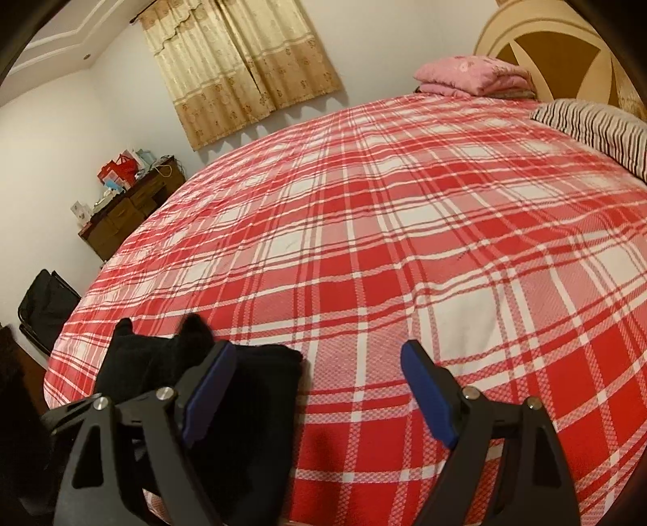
The depth at pixel (130, 291) is 16.8 inches.
Pixel (452, 126) has a depth from the camera of 17.5 inches.
From pixel (130, 291) to pixel (454, 111) it is 39.3 inches.
The difference in camera distance, pixel (239, 118) minus pixel (251, 468), is 69.8 inches.
Pixel (251, 253) is at a depth of 12.9 inches.
From the lens, pixel (454, 111) is about 21.4 inches away.
From pixel (239, 118) to pixel (452, 126) it is 82.7 inches.
